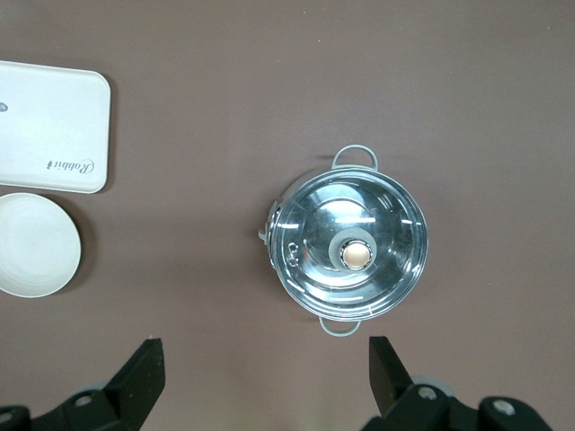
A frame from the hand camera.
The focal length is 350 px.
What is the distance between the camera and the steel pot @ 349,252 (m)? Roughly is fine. Roughly 0.49 m.
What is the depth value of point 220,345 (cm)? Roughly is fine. Roughly 69 cm.
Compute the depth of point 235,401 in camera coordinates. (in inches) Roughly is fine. Roughly 28 in.
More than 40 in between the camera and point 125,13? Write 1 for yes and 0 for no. 0
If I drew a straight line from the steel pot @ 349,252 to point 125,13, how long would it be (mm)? Roughly 574 mm.
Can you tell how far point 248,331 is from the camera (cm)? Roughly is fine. Roughly 69 cm.
